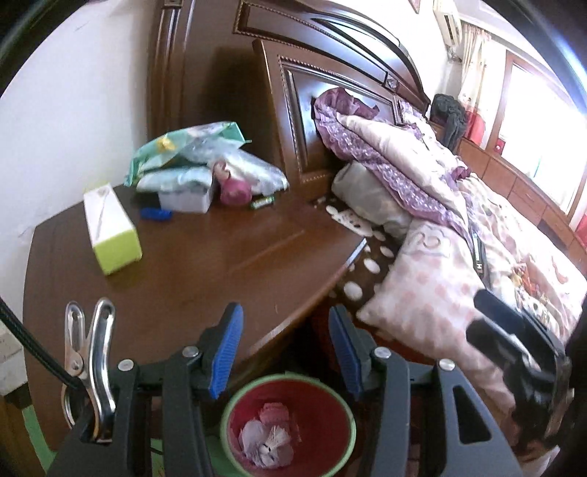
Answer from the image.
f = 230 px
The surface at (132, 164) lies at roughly 24.9 cm from the camera.
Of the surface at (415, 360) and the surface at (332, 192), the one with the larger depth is the surface at (332, 192).
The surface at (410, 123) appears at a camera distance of 81.9 cm.
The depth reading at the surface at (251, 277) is 22.9 cm.
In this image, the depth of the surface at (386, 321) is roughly 27.3 cm.
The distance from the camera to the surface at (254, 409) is 47.3 cm.
